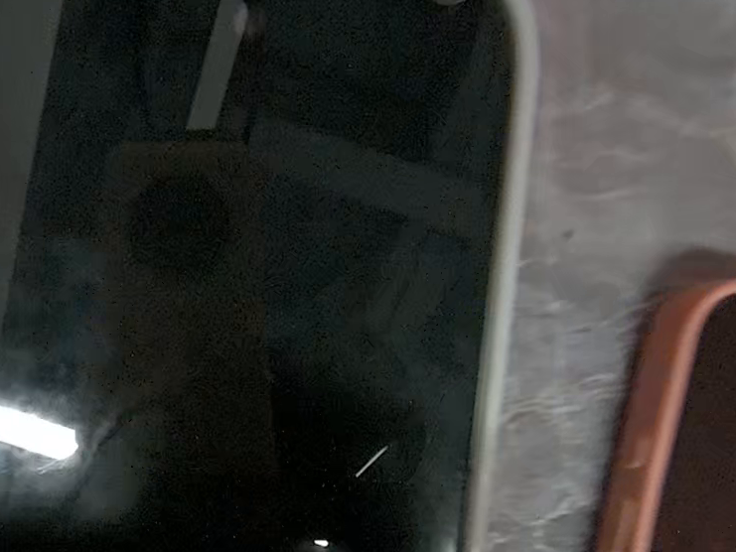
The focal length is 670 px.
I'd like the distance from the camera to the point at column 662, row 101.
About 166 millimeters.
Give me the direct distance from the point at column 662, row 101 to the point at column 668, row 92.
About 2 millimeters.
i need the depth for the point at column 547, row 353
About 151 millimeters.
